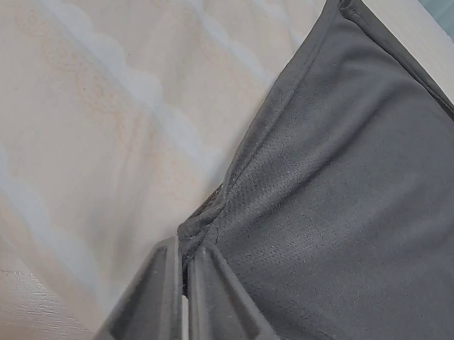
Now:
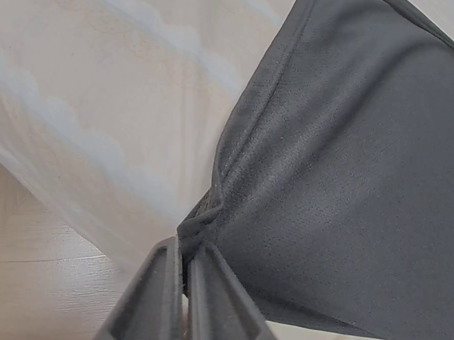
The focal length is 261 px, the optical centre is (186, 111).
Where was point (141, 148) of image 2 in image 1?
[67, 211]
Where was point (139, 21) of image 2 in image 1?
[99, 60]
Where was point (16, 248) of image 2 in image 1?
out of view
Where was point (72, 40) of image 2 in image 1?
[21, 70]
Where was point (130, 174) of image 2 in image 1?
[52, 236]
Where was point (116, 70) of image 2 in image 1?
[59, 114]
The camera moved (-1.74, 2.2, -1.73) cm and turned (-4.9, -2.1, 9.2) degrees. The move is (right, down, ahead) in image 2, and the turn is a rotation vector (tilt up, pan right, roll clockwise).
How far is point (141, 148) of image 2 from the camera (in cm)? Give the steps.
Match in image 1: (67, 211)
Lens distortion: too large to triangulate
Estimated depth ≈ 12.0 cm
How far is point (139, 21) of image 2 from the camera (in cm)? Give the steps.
Match in image 1: (99, 60)
Lens distortion: small
Without the rotation = (99, 60) rotated by (4.9, 2.1, -9.2) degrees = (99, 51)
Parallax in x = 99 - 139 = -40 px
Pixels from centre = 99 - 186 = -87 px
Depth = (focal length * move right - pixels from centre * move ahead) / parallax = (261 * (-1.74) - (-87) * (-1.73)) / (-40) = (-454.14 - 150.51) / (-40) = -604.65 / (-40) = 15.1 cm
